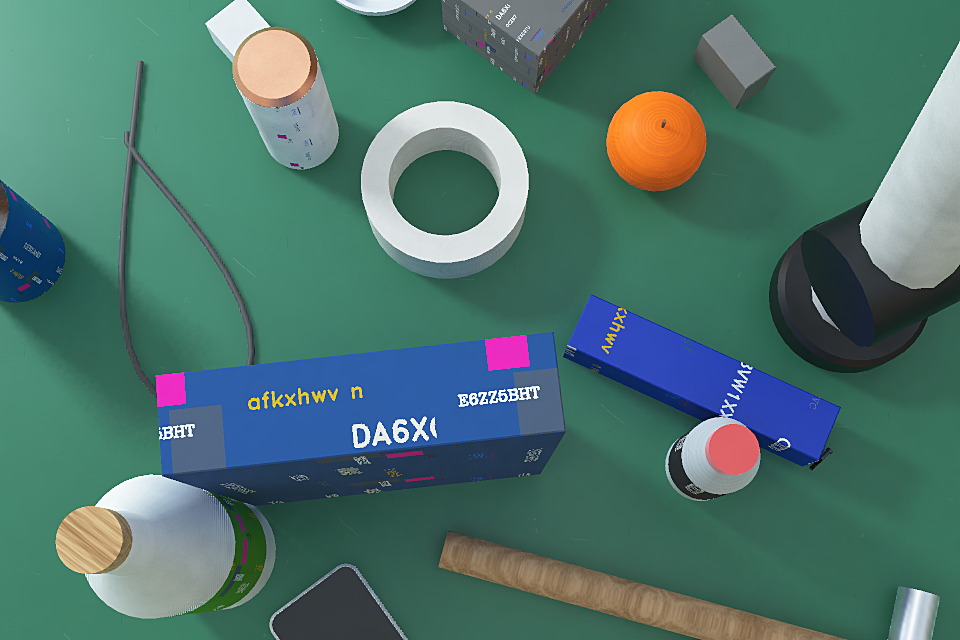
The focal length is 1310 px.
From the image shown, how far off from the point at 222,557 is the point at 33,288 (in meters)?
0.29

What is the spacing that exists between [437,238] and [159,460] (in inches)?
9.59

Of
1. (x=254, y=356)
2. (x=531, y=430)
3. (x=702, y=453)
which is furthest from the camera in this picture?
(x=254, y=356)

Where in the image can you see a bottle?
(713,459)

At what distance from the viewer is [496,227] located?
87.5 cm

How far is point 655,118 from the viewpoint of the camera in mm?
874

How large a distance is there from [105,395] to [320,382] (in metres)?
0.32

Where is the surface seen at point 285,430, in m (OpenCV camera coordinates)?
(-0.094, 0.053, 0.629)

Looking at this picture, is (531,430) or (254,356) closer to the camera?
(531,430)

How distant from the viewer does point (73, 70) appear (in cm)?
94.7

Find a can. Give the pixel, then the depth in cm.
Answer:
(286,96), 80.2 cm

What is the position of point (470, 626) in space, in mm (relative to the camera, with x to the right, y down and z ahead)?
(-6, 205, 871)

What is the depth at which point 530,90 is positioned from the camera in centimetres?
94.2

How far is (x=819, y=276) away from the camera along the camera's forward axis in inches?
31.74

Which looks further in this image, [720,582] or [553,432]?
[720,582]

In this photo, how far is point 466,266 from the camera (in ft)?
2.92

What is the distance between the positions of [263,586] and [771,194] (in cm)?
44.6

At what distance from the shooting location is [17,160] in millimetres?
934

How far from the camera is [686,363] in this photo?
2.821 feet
